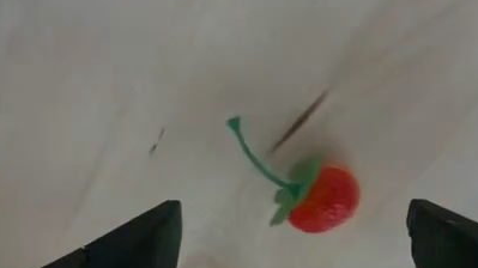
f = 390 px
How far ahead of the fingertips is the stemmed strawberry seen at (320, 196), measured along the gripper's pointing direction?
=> approximately 2.4 centimetres
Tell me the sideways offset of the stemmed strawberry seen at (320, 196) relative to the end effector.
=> right by 1.5 centimetres
